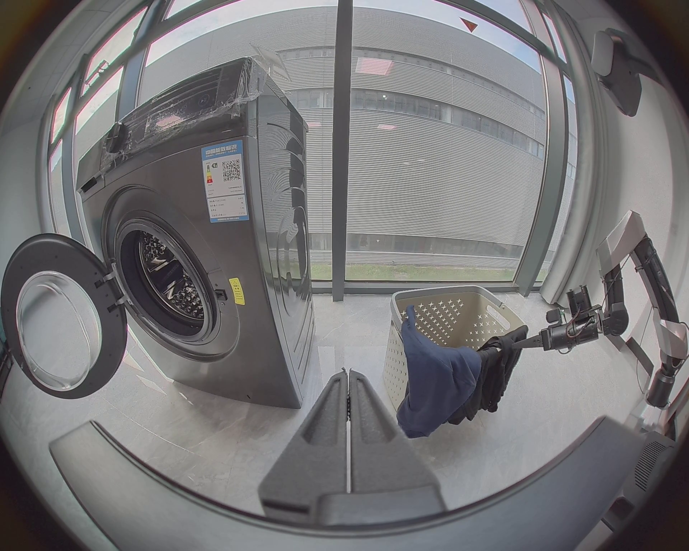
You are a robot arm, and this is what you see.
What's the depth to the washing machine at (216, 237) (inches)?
9.8

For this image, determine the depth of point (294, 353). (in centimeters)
45.8

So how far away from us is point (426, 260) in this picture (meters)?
1.158

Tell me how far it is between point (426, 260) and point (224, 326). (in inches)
45.3

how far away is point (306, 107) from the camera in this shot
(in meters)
0.698

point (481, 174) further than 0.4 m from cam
yes

